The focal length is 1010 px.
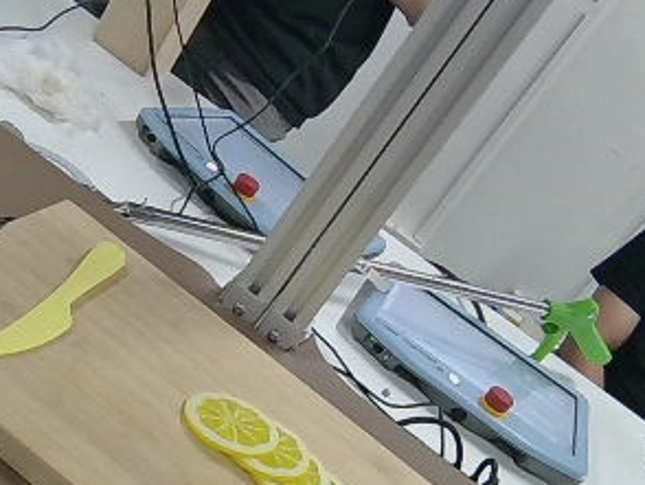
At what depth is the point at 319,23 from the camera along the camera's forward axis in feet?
5.331

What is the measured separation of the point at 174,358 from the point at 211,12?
40.71 inches

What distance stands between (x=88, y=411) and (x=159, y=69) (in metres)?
0.947

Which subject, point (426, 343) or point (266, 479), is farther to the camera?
point (426, 343)

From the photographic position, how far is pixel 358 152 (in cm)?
68.8

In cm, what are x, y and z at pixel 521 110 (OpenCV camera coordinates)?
(48.4, -32.1, 256.3)

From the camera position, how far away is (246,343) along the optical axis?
2.268 ft

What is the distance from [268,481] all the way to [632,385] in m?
1.357

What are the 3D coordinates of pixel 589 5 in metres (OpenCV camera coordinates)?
(0.620, -0.553, 2.470)

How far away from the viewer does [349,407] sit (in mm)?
732

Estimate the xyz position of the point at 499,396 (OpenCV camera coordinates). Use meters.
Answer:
(0.182, 0.160, 1.063)

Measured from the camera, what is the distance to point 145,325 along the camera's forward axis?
2.080 ft

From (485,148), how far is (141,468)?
2.170 meters

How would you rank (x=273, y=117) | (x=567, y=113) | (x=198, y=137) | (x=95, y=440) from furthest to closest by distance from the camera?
(x=567, y=113)
(x=273, y=117)
(x=198, y=137)
(x=95, y=440)

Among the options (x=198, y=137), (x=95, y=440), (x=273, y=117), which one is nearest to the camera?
(x=95, y=440)

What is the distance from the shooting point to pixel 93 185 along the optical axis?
0.998 metres

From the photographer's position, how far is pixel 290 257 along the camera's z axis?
0.718 m

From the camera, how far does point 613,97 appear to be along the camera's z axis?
8.232ft

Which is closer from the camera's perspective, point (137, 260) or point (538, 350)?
point (137, 260)

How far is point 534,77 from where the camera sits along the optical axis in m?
2.537

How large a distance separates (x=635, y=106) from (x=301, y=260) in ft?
6.463

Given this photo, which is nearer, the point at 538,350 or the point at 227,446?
the point at 227,446

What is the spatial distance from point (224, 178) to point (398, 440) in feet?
1.629
